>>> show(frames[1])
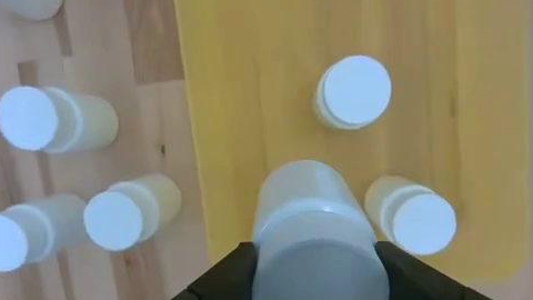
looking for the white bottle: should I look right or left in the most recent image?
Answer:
Right.
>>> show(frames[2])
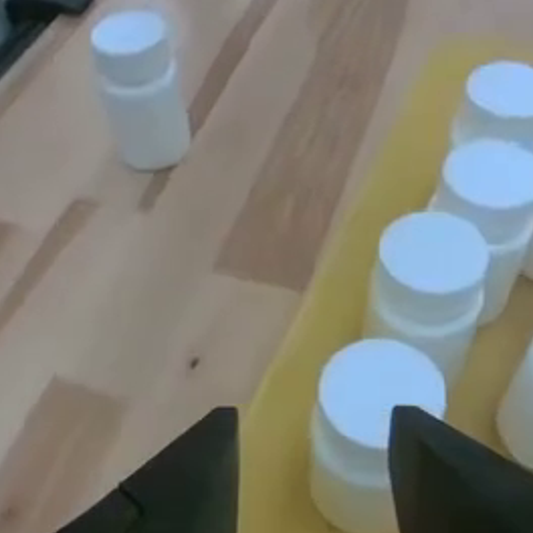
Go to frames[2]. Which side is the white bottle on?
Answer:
Left.
